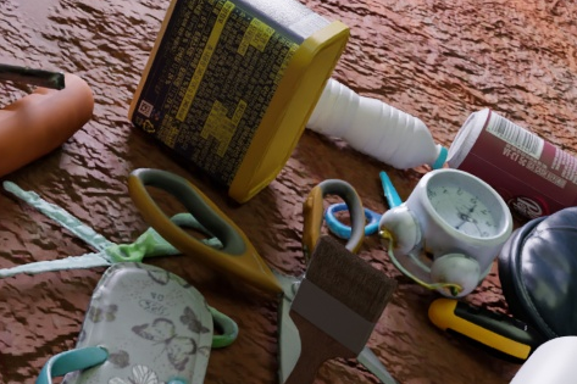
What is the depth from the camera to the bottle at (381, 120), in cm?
90.7
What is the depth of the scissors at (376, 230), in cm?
84.5
